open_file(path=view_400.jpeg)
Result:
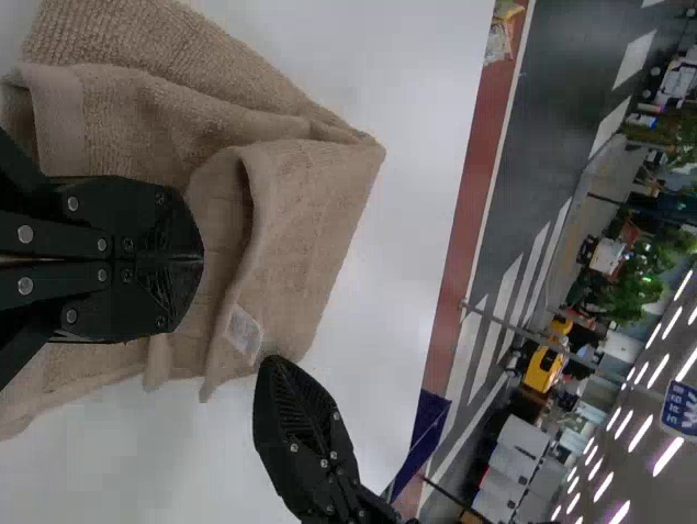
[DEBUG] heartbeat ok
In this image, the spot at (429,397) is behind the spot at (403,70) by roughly 6.6 feet.
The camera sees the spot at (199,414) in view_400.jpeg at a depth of 1.1 feet.
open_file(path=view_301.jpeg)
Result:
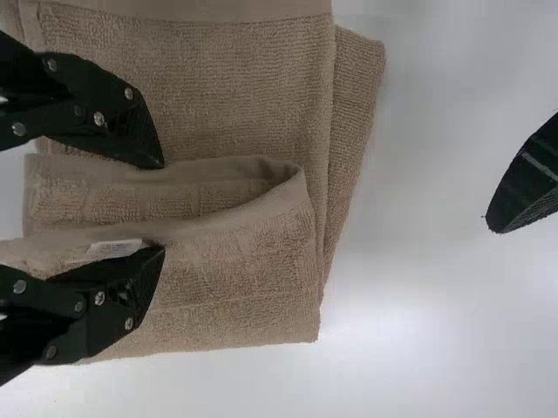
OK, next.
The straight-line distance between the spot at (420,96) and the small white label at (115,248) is 0.8 feet.
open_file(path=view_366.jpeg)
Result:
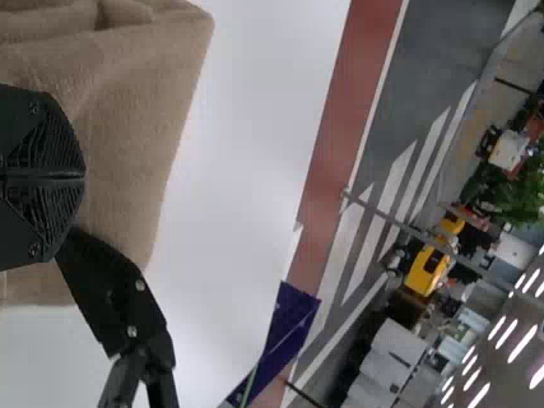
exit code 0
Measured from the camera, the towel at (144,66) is 0.8 feet away.
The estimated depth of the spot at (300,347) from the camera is 8.7 feet.
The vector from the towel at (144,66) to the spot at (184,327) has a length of 1.3 feet.
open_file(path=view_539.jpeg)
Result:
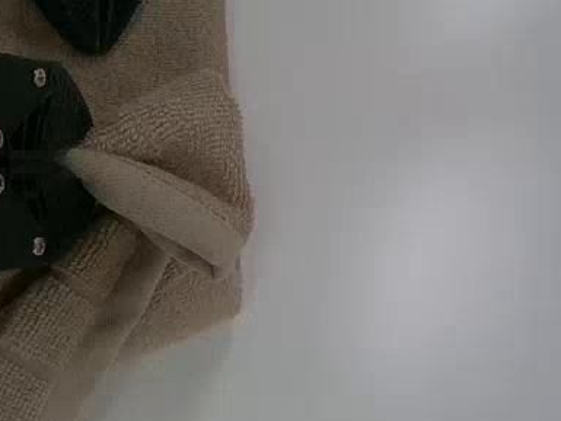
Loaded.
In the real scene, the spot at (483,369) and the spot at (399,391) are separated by 0.2 feet, point to point.
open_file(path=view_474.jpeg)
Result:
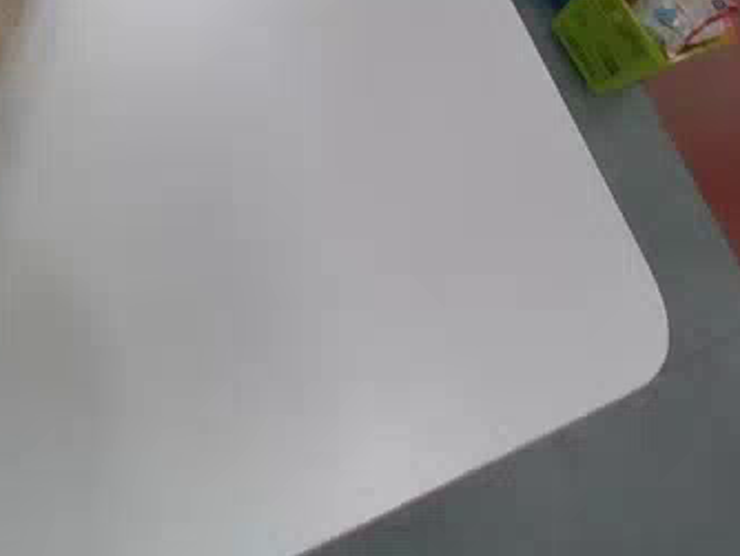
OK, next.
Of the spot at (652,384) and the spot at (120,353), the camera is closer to the spot at (120,353).
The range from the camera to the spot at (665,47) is 5.8 feet.
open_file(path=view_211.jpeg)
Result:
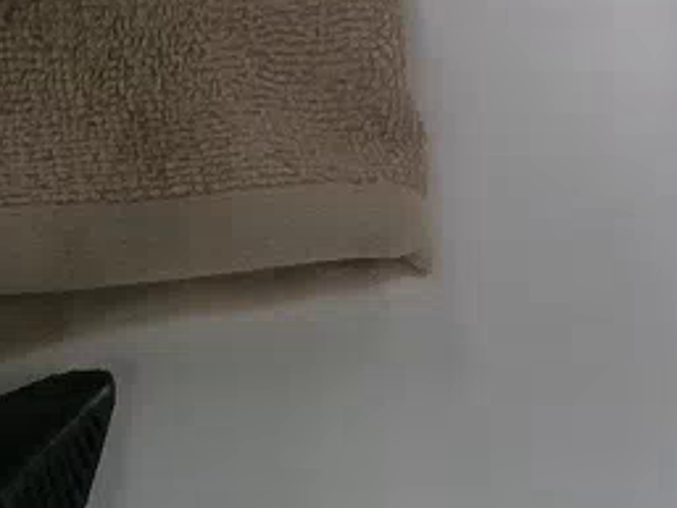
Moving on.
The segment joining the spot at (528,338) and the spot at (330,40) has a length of 0.3 feet.
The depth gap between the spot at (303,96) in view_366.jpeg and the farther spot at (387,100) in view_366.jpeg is 10.2 feet.
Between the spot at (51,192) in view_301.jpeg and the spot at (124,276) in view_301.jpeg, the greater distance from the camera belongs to the spot at (51,192) in view_301.jpeg.
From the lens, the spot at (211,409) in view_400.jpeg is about 1.1 feet away.
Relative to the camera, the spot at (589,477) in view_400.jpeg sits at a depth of 25.9 feet.
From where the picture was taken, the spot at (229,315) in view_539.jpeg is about 0.9 feet away.
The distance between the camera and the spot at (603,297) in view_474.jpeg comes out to 1.2 feet.
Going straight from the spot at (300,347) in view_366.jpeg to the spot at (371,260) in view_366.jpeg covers 12.8 feet.
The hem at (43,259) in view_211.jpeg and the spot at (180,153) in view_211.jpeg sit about 0.1 feet from each other.
